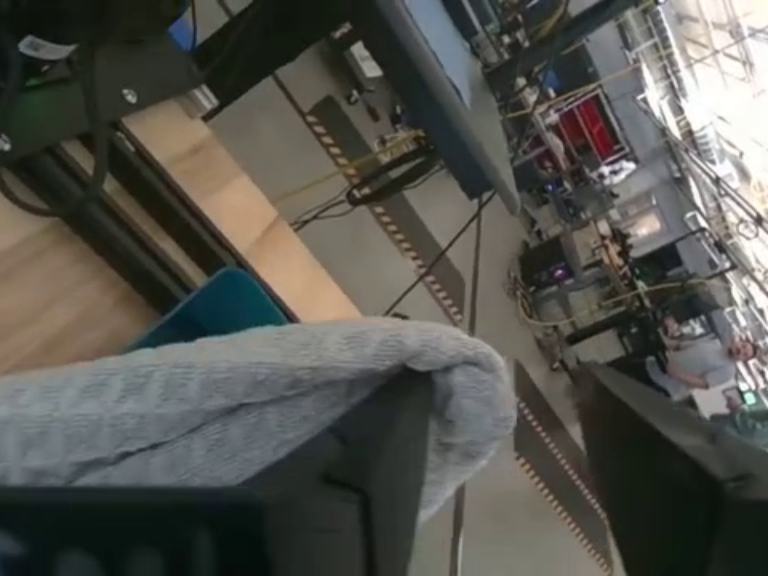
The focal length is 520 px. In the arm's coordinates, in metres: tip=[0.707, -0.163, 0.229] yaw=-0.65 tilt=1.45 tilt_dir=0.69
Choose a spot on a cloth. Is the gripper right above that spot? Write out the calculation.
Cloth: pixel (461, 392)
Going straight down, the gripper lands at: (504, 379)
Gap right in the image ≈ -0.007 m
Gap up in the image ≈ -0.006 m
Image right, in the arm's axes = (cos(yaw), sin(yaw)) = (cos(-0.65), sin(-0.65)) = (0.796, -0.605)
Image up, in the arm's axes = (-sin(yaw), cos(yaw)) = (0.605, 0.796)
Move = gap right * image right + gap up * image up = -0.007 * (0.796, -0.605) + (-0.006) * (0.605, 0.796) = (-0.009, -0.001) m
Goal = tip + move = (0.707, -0.163) + (-0.009, -0.001) = (0.698, -0.164) m
Distance to move = sqrt((-0.009)^2 + (-0.001)^2) = 0.009 m
Lined up (within 0.02 m)? 0.009 < 0.02, so yes
